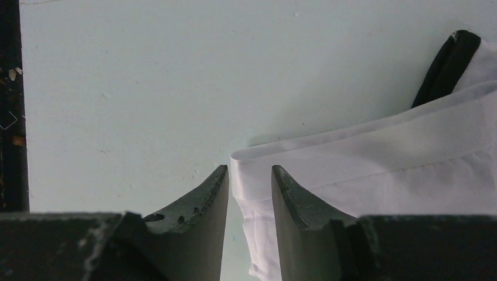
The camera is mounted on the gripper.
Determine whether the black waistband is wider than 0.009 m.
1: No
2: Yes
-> 2
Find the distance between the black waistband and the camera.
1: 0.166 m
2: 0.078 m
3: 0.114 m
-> 1
